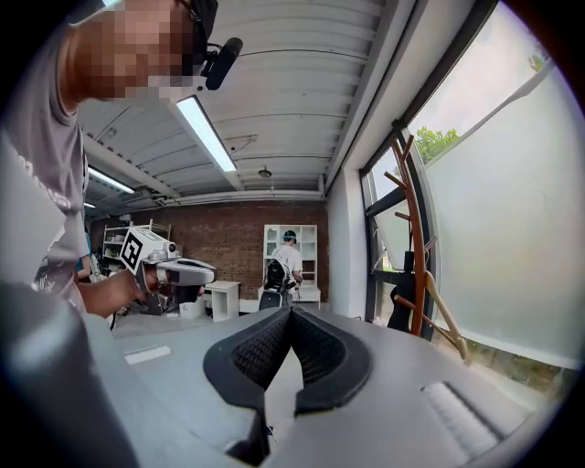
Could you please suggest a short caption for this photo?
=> Gripper's view of a bright workshop
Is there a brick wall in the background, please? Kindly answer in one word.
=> Yes
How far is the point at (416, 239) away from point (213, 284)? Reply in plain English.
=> The distance is about 3.03 metres.
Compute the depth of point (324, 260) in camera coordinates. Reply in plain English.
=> 2.87 metres from the camera.
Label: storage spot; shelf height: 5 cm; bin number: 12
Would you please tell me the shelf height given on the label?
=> 5 cm
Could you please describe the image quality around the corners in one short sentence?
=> The corners are darkened by the wide-angle lens.
